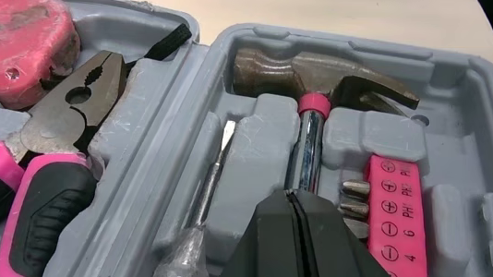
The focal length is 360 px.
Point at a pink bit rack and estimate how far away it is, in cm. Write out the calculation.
Location: (394, 222)
Endpoints: (370, 226), (424, 224)
Size in pixels = √((424 − 370)² + (226 − 224)²) = 54 px
Actual size ≈ 1.7 cm
Distance = focal length × actual size ÷ size in pixels = 360 × 1.7 ÷ 54 = 11.3 cm
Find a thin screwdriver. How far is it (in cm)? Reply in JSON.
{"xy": [202, 213], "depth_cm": 11.3}
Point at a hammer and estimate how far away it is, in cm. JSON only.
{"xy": [322, 75], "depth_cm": 14.6}
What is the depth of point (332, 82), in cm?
14.3
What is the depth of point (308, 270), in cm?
6.6
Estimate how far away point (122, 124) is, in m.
0.128
